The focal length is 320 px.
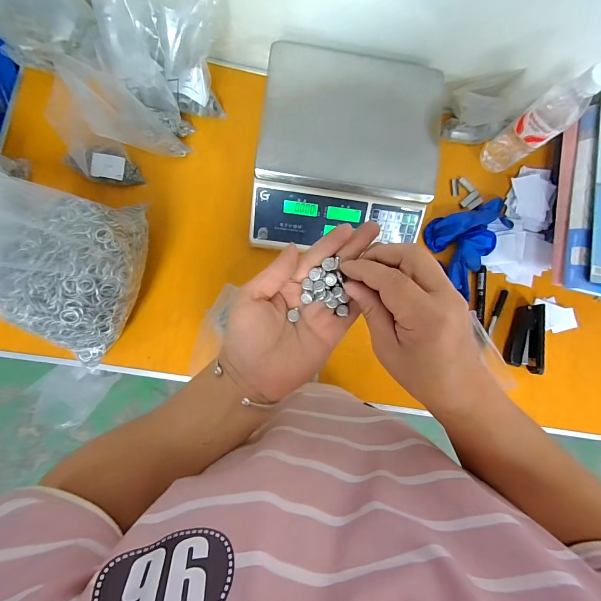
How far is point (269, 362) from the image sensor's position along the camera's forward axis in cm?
22.4

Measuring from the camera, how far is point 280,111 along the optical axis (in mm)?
488

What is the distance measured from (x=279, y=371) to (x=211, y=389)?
5.1 centimetres

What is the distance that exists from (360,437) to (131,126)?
56.7cm

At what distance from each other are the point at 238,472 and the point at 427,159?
0.50 m

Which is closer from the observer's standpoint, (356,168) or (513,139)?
(356,168)

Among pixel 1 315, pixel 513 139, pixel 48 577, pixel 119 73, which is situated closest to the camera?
pixel 48 577

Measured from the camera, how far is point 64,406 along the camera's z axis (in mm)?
921

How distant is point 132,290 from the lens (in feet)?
1.54

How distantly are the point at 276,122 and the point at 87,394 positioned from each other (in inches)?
37.84

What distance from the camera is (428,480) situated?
0.721 ft

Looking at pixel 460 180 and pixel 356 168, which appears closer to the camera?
pixel 356 168

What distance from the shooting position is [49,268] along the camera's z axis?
405mm

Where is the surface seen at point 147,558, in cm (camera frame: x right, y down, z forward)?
(-7.0, 11.8, 14.6)

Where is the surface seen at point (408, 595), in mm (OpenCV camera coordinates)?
(51, 139, 150)

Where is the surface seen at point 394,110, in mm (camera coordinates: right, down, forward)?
(150, -305, 509)

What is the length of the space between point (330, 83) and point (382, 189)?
190 mm

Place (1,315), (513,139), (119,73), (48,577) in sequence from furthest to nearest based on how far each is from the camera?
(513,139) > (119,73) > (1,315) > (48,577)

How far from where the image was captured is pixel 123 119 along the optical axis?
1.638ft

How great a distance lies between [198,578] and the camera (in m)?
0.14

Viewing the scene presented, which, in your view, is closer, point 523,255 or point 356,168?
point 356,168

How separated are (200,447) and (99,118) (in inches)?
19.89

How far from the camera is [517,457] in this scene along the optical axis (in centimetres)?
23.4
